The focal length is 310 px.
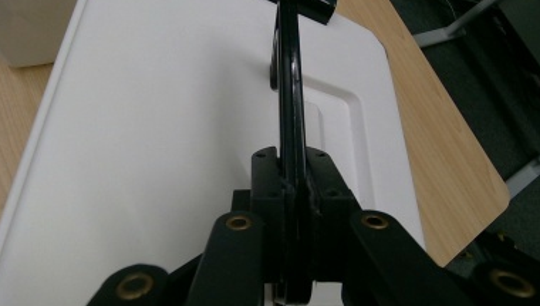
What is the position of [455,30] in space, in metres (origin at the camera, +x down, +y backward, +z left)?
(-0.565, -1.433, -0.856)

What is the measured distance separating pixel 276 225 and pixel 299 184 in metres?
0.017

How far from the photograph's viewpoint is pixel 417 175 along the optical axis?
1.172ft

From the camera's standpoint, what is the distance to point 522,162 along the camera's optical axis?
4.648ft

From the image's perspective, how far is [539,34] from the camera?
123.6 cm

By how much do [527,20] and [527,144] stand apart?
567 mm

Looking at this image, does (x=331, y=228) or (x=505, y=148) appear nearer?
(x=331, y=228)

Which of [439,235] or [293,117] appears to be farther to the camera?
[439,235]

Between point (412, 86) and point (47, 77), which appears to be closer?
point (47, 77)

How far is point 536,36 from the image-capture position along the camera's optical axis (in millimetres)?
1246

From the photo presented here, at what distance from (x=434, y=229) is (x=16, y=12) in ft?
1.361

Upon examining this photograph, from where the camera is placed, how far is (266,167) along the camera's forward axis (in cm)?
9.5

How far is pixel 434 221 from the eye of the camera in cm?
34.8

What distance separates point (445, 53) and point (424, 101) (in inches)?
50.60

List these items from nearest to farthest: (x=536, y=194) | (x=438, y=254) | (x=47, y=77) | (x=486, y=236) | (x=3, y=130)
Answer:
(x=3, y=130)
(x=47, y=77)
(x=438, y=254)
(x=486, y=236)
(x=536, y=194)

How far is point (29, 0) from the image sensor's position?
0.188 m

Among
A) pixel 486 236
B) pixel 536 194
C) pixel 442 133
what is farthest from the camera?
pixel 536 194

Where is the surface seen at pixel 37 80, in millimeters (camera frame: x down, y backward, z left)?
(-59, -244, 189)

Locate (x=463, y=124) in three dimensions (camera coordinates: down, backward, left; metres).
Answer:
(-0.038, -0.410, -0.255)

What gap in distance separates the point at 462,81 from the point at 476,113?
0.158 metres

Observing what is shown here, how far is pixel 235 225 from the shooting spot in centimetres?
7.3

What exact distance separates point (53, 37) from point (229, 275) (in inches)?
9.91

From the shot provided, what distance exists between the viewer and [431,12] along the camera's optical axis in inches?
59.06
